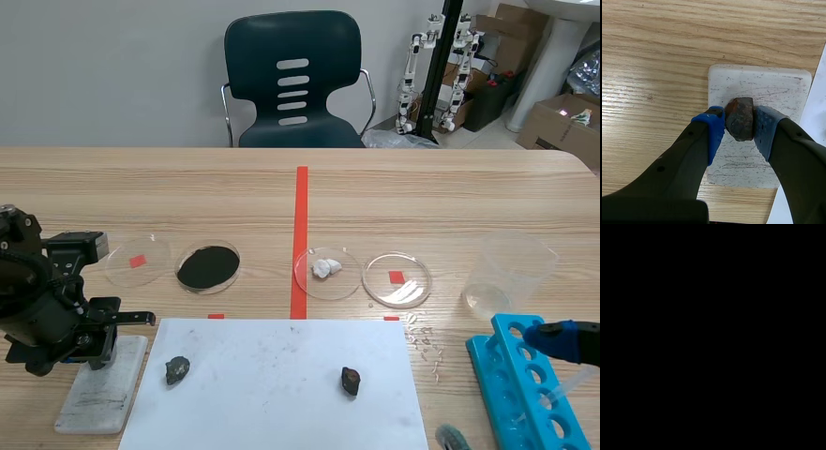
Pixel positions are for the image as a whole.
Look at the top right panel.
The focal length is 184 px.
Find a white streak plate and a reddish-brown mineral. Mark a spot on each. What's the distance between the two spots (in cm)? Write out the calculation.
White streak plate: at (741, 162), depth ~ 13.9 cm
Reddish-brown mineral: at (740, 119), depth ~ 12.8 cm
Gap in the image plane ~ 3.3 cm
Depth gap = 13.9 - 12.8 = 1.1 cm
Straight-line distance = sqrt(gap in the image plane**2 + depth gap**2) = sqrt(3.3**2 + 1.1**2) = 3.5 cm
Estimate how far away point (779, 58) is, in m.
0.11
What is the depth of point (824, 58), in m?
0.11
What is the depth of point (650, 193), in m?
0.06
